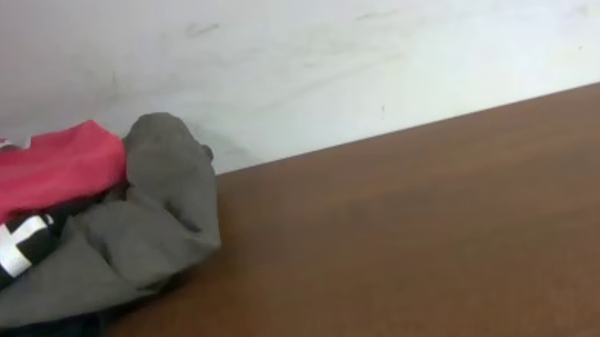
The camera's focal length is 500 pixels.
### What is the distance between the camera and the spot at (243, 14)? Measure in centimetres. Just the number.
56.5

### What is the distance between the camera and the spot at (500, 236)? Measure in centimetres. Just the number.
39.2

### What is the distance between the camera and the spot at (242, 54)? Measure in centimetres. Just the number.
58.3

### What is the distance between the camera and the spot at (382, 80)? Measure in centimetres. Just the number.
60.7

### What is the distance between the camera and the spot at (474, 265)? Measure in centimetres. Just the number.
36.8

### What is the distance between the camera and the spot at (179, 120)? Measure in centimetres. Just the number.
58.8

